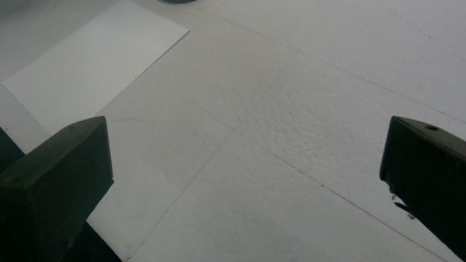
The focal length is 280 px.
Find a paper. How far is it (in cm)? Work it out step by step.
Position in the image: (78, 75)
Edges: (29, 111), (163, 18)
Span in the image = √((163 - 29)² + (111 - 18)²) = 163 px
Physical span ≈ 14.7 cm
Depth = focal length · physical span / span in the image = 280 · 14.7 / 163 = 25.3 cm
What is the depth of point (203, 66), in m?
0.237
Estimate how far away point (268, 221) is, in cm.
16.4
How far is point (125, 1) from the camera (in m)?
0.301
